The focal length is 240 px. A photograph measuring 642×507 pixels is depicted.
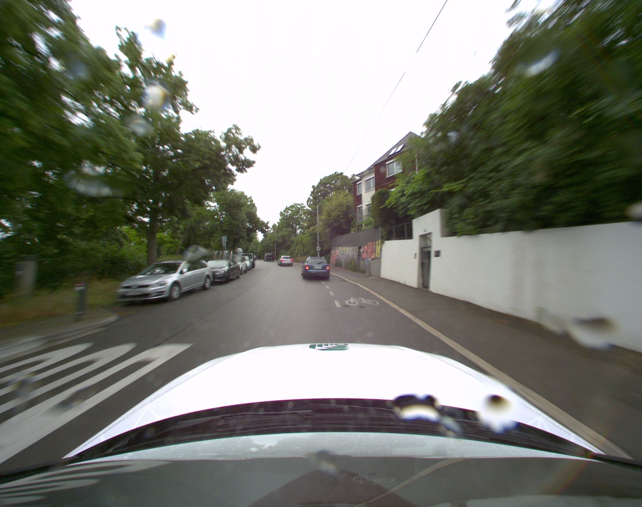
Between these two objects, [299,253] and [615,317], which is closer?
[615,317]

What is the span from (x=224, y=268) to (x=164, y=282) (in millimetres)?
5413

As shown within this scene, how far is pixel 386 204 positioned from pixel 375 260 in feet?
12.6

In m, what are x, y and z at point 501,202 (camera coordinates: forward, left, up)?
(5.10, -3.73, 1.04)

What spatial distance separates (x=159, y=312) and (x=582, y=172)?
32.8ft

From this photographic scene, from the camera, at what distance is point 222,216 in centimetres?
2924

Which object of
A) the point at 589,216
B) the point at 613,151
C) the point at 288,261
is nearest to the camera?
the point at 613,151

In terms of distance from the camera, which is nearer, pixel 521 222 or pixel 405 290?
pixel 521 222

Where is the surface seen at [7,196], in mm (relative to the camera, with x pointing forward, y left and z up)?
(7106, 9403, 1619)

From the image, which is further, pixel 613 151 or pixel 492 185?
pixel 492 185

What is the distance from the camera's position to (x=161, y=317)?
19.6 feet

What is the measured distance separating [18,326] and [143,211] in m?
9.37

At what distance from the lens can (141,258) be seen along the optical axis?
1680cm

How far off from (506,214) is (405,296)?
381 centimetres

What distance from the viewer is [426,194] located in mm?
10159

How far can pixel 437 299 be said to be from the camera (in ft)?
24.8

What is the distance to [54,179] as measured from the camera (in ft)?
24.1

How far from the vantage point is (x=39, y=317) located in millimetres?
6172

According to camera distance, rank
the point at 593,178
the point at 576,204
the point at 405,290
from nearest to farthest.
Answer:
the point at 593,178, the point at 576,204, the point at 405,290

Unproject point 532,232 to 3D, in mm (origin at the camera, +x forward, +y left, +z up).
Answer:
(5199, -4477, 420)

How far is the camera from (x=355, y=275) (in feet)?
54.1

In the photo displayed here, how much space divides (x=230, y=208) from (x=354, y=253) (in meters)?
16.5

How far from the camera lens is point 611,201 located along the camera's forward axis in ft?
12.6
